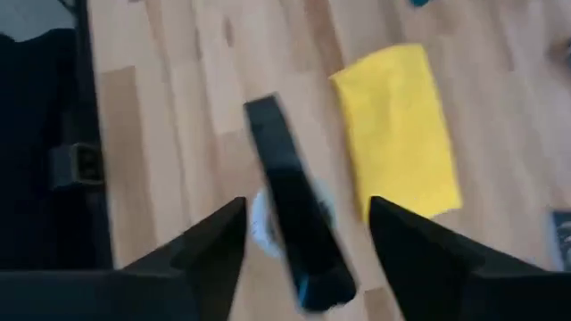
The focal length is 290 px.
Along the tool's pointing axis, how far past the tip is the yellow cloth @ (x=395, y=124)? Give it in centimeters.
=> about 23.7 cm
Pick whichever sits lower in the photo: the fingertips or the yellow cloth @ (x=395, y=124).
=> the fingertips
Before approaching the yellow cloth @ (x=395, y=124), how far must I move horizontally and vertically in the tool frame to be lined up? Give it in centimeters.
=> right: 11.8 cm, then down: 2.2 cm
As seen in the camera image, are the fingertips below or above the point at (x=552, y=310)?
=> above
